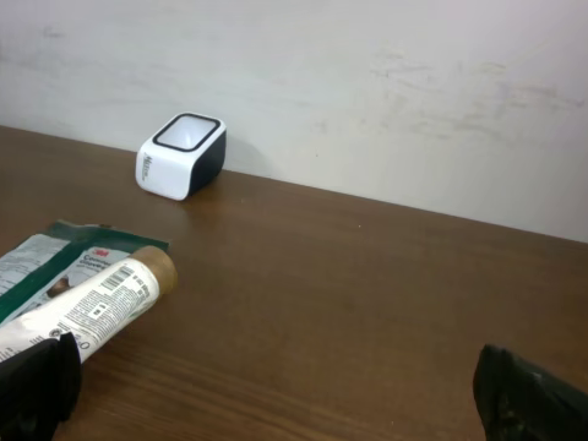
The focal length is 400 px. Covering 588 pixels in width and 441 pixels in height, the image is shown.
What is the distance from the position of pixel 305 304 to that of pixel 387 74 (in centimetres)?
34.9

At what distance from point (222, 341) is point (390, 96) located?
412 millimetres

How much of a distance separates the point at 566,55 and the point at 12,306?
2.171 ft

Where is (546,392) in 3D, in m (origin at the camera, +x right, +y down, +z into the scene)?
(0.045, 0.030, 0.073)

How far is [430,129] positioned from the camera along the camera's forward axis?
0.577 m

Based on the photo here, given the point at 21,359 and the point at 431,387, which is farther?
the point at 431,387

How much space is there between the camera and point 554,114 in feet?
1.777

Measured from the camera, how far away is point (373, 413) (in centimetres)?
29.3

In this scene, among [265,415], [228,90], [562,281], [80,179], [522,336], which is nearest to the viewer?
[265,415]

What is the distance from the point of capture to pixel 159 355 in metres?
0.309

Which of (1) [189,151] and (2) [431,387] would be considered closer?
(2) [431,387]

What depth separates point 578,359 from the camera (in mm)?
378

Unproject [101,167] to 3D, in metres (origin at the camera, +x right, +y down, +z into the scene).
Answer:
(-0.303, -0.084, 0.603)

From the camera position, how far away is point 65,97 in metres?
0.660

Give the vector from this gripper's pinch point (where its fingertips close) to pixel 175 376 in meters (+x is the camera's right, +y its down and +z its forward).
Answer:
(-0.083, 0.083, 0.199)

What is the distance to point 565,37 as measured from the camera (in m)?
0.504

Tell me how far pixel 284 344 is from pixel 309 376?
0.121ft

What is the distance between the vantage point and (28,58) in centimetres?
64.2

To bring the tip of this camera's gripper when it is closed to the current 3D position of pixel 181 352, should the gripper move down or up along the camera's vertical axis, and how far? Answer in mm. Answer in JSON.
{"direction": "down", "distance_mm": 72}

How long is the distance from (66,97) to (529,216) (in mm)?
769

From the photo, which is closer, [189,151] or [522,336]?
[522,336]

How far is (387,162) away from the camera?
0.609 meters

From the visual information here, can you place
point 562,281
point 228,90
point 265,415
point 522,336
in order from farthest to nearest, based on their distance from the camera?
point 228,90 → point 562,281 → point 522,336 → point 265,415

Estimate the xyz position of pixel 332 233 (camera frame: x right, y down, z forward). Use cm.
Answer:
(4.9, 1.7, 52.0)

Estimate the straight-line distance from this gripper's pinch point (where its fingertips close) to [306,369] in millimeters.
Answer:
241

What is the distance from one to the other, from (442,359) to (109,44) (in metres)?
0.634

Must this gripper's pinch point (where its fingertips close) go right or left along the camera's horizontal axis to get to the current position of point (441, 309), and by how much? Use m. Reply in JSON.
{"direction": "right", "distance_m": 0.156}
